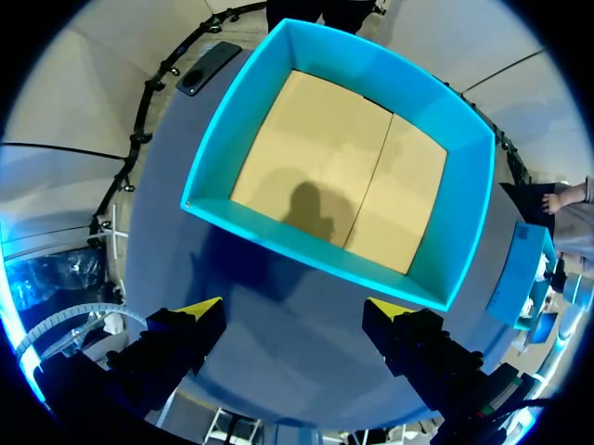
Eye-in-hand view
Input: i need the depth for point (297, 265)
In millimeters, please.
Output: 339 millimeters
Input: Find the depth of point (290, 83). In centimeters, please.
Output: 29.4 centimeters
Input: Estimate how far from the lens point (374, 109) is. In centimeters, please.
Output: 29.6 centimeters
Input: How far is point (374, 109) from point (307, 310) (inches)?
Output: 15.7 inches
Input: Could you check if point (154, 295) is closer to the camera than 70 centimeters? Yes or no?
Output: yes
